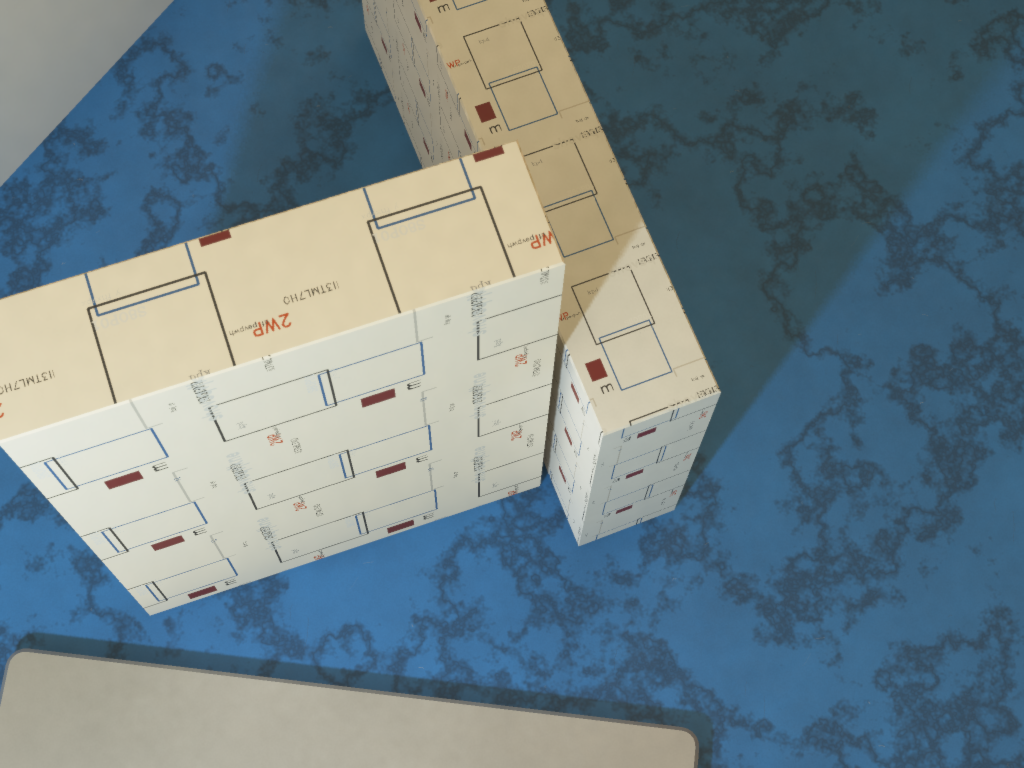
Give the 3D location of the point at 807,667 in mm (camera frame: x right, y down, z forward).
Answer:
(144, 138, 877)

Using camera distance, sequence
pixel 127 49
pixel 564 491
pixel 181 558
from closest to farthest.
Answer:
pixel 181 558
pixel 564 491
pixel 127 49

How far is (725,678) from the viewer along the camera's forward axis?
34.42 inches

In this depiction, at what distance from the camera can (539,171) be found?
75.3 cm

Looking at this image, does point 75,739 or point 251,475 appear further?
point 75,739

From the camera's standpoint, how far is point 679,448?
2.574 feet

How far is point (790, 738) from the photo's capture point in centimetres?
86.6

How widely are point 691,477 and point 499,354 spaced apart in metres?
0.240

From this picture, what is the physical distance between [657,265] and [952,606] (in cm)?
26.8

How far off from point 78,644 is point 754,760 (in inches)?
13.04

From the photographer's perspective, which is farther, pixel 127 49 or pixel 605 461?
pixel 127 49

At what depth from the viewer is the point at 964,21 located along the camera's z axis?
99.3 cm

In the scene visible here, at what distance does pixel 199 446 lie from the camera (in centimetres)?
67.5

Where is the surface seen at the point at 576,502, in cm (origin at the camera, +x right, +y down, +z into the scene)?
(3.0, 5.6, 84.8)

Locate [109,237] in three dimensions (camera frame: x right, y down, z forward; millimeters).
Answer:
(-211, -77, 943)

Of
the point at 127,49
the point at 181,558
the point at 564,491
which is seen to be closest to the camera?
the point at 181,558

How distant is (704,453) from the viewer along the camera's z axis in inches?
35.85

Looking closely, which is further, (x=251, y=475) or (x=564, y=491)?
(x=564, y=491)

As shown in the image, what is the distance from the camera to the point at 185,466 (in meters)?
0.691

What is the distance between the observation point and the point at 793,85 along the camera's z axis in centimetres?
97.8

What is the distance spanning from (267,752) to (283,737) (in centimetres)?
1.0

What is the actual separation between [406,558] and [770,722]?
194 mm

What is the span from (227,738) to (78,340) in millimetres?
297
